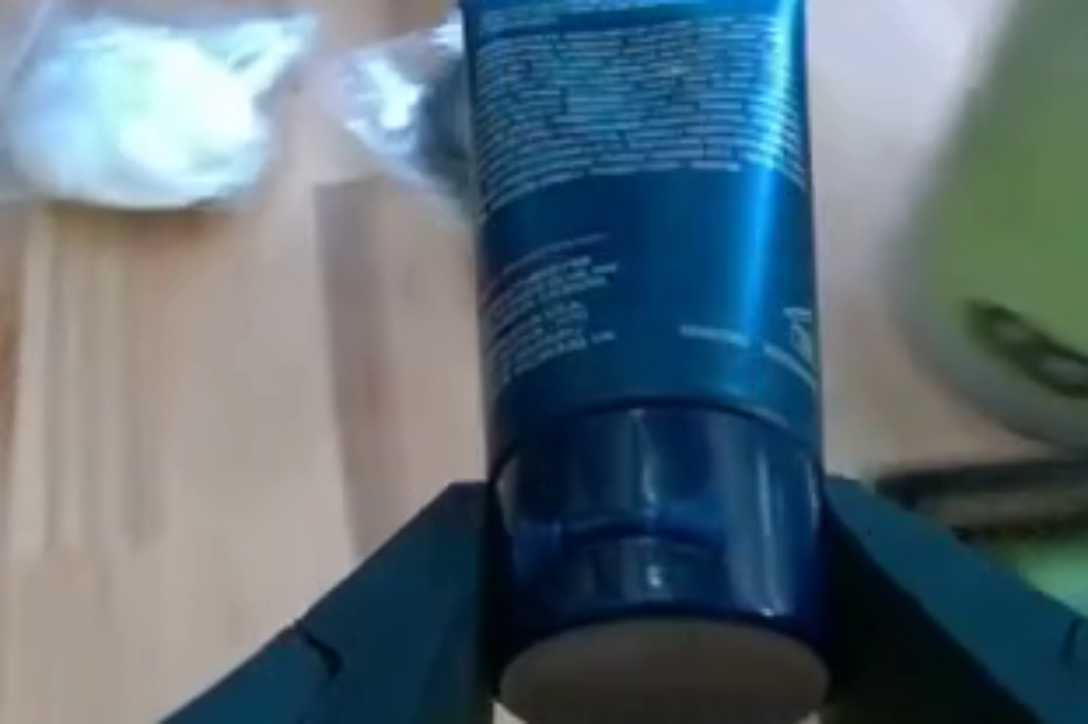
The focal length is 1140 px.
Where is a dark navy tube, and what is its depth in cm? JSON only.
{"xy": [638, 64], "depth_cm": 10.0}
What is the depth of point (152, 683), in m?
0.274
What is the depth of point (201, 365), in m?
0.323
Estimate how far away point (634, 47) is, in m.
0.101
